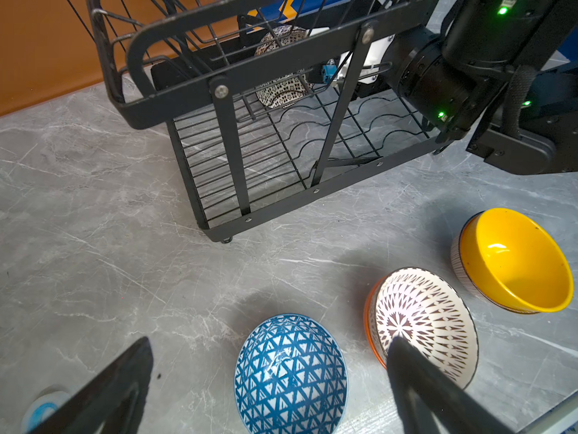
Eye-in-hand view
Figure out the distance from the fingertips to the dish rack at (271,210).
8.8 in.
Figure out the distance from the fingertips to the blue-white bowl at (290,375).
9.2 in.
